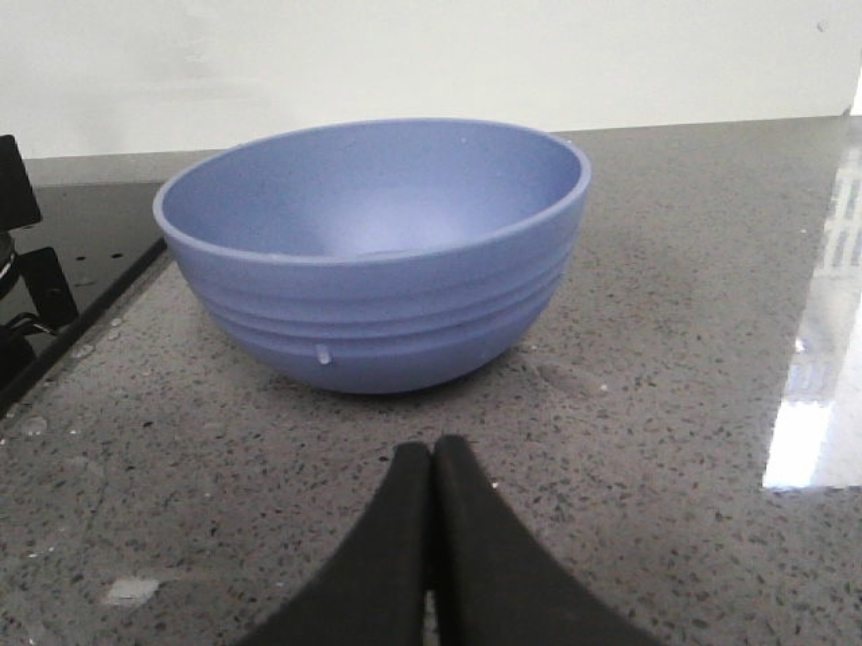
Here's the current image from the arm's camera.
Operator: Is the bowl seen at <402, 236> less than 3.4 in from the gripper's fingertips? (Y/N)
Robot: N
